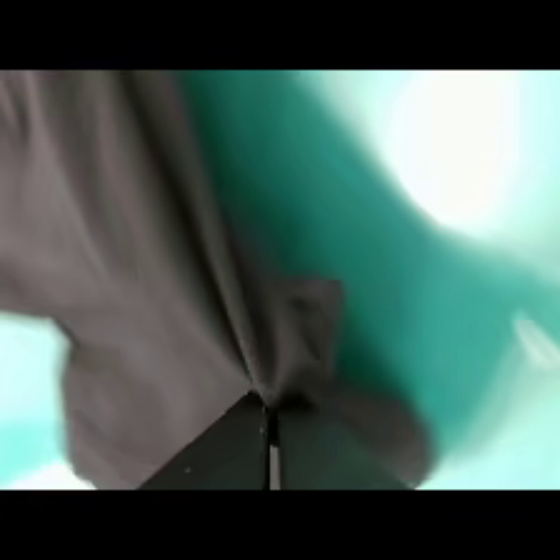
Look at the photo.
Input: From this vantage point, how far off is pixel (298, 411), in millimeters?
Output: The camera is 138 mm from pixel (298, 411).
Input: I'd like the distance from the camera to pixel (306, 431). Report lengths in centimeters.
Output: Looks like 12.6 cm.
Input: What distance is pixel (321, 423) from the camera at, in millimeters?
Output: Its depth is about 131 mm.
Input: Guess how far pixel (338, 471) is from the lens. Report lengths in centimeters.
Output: Close to 10.7 cm.
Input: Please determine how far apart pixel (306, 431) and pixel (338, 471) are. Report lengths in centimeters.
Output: Best guess: 1.9 cm.
